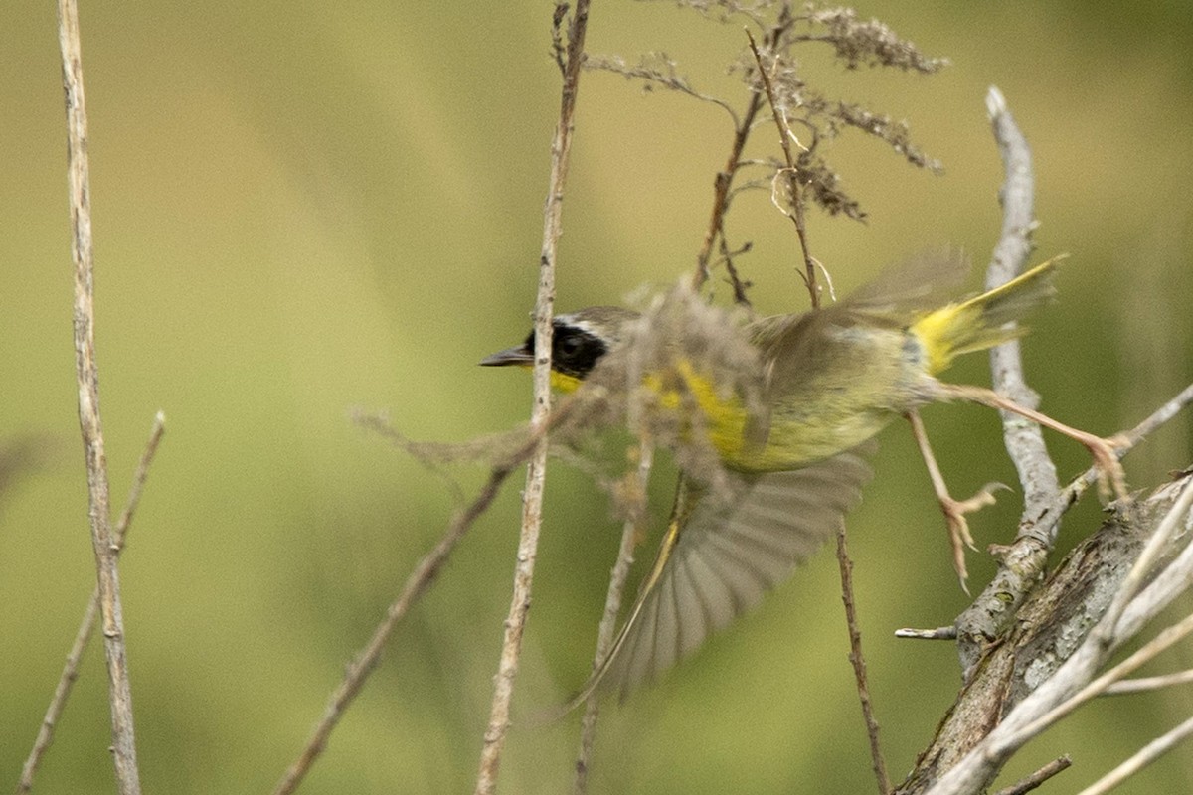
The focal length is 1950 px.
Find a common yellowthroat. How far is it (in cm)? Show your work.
Location: (786, 431)
Endpoints: (581, 694), (1054, 260)
Size in the image = sqrt((1054 - 581)^2 + (694 - 260)^2) = 642 px
Actual size: about 13.3 cm
Depth = focal length * actual size / size in the image = 1950 * 13.3 / 642 = 40.4 cm
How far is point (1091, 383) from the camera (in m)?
0.558
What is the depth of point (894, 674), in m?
0.530
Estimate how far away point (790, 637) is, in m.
0.547
